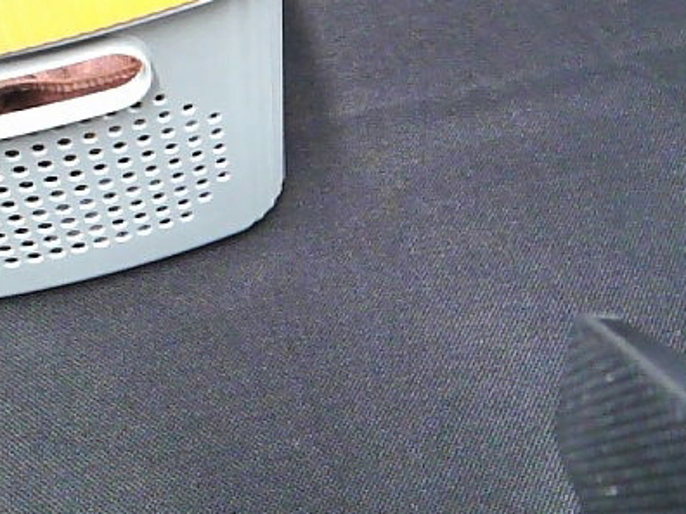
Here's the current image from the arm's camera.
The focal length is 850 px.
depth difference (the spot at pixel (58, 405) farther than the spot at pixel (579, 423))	0.265 m.
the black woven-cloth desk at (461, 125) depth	0.481 m.
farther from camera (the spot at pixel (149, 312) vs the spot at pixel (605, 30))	The spot at pixel (605, 30).
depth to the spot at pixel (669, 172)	0.463 m.
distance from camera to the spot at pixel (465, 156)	0.468 m.
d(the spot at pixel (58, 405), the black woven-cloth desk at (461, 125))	0.258 m.
